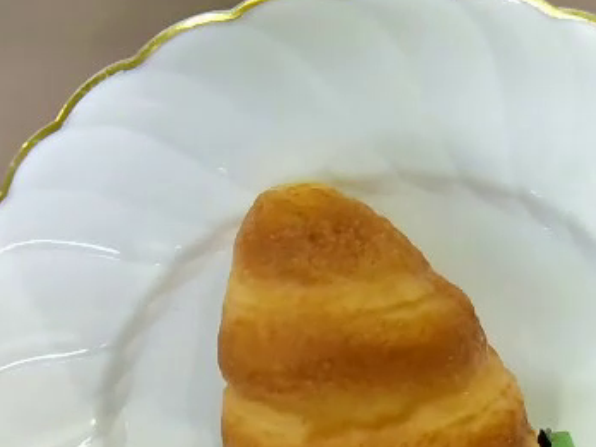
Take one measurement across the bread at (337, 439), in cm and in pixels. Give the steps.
Actual size: about 6.4 cm
Edge pixels: (224, 445), (537, 431)
Apparent size = sqrt((537 - 224)^2 + (445 - 431)^2) = 313 px
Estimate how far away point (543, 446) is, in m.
0.137
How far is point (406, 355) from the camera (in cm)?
10.7
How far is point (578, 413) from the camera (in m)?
0.144
